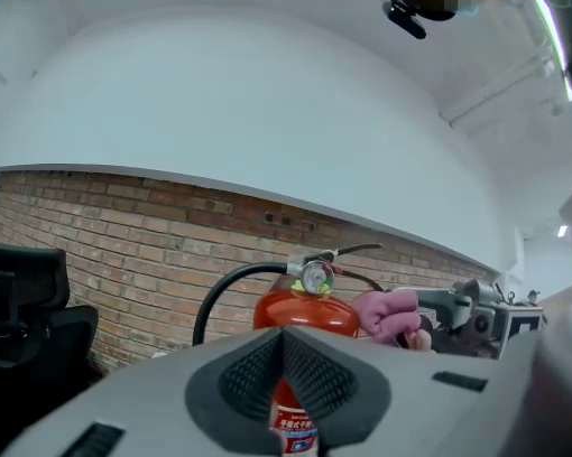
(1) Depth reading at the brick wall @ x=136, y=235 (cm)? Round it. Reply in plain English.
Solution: I'd say 55 cm.
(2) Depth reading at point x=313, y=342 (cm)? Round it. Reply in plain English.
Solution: I'd say 8 cm.
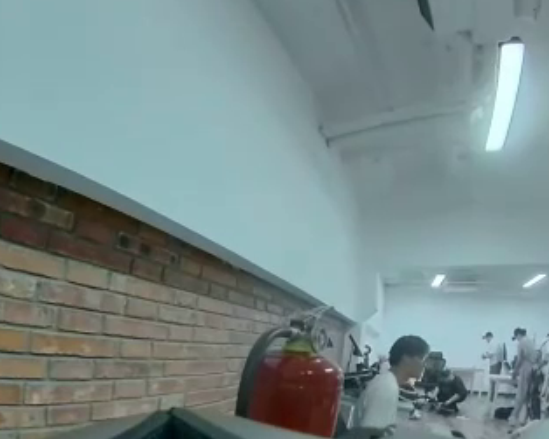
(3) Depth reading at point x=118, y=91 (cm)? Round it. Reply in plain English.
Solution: I'd say 53 cm.
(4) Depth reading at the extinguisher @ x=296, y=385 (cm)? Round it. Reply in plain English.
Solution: I'd say 28 cm.
